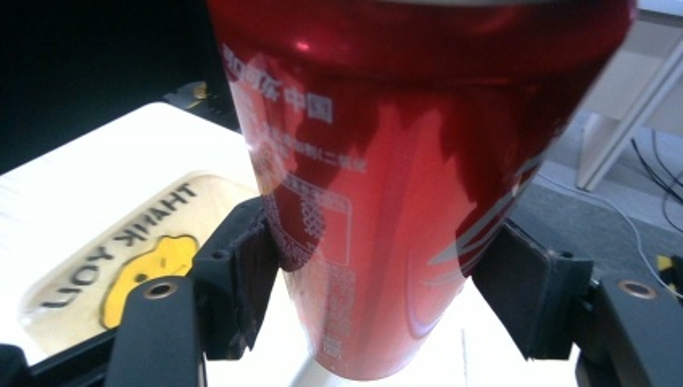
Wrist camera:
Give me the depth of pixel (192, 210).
Somewhere near 28 centimetres.
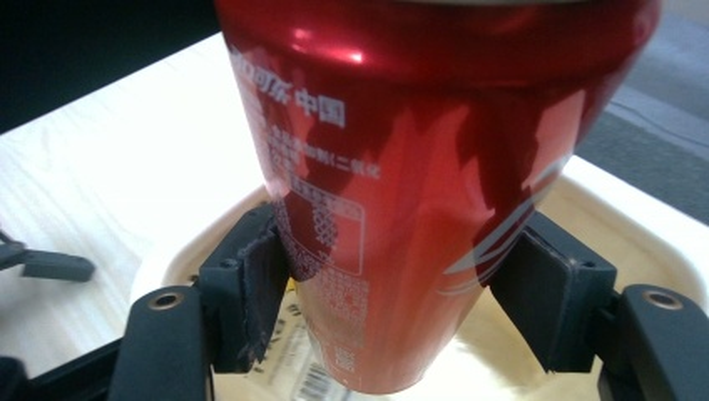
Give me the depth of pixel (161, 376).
Somewhere near 5 centimetres.
